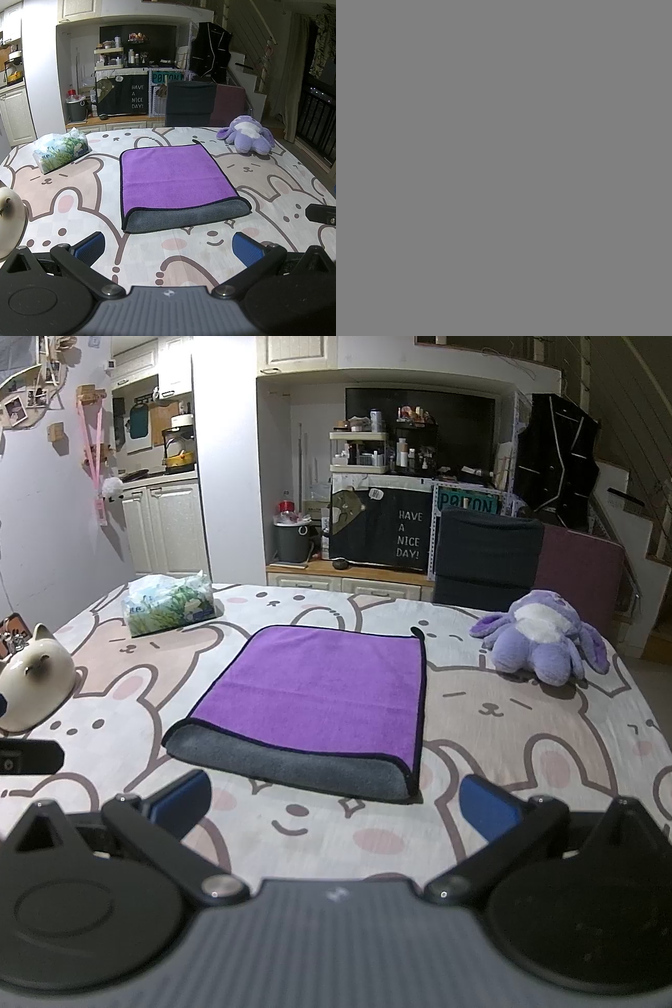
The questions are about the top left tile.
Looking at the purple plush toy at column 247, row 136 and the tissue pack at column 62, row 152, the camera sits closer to the tissue pack.
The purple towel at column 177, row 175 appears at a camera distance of 21.1 inches.
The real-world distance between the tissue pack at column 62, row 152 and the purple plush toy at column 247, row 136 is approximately 24.6 inches.
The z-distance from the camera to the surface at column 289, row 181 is 22.0 inches.
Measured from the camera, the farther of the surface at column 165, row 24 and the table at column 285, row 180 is the surface at column 165, row 24.
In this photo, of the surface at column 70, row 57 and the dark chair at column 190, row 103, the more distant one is the surface at column 70, row 57.
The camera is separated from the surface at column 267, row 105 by 110.2 inches.
